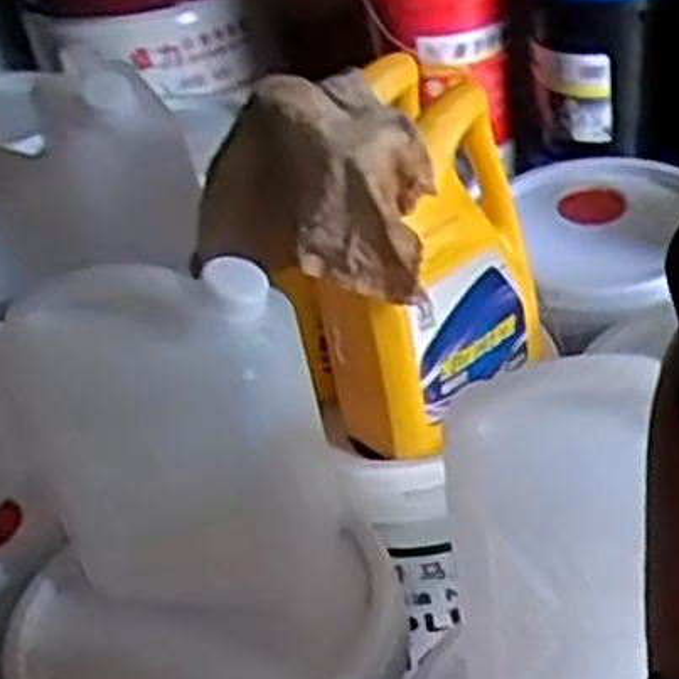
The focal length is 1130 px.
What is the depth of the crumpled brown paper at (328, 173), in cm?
91.8
